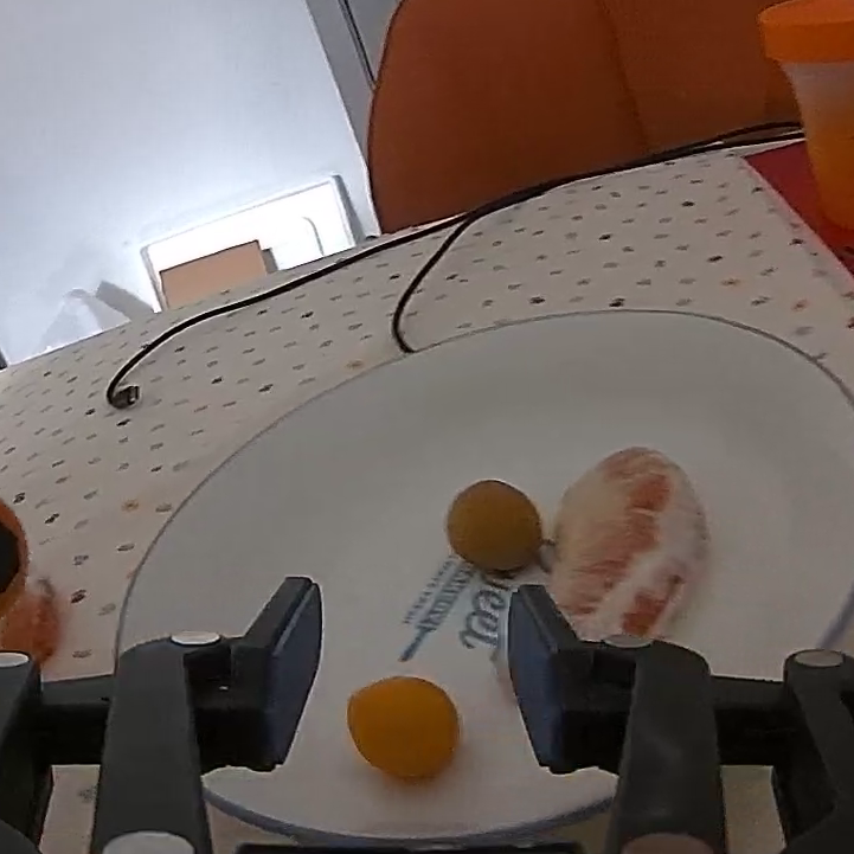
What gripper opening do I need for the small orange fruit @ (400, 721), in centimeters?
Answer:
2.5 cm
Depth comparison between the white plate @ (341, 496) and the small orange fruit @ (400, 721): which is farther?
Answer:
the white plate
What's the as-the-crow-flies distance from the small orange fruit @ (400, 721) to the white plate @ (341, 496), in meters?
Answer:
0.112 m
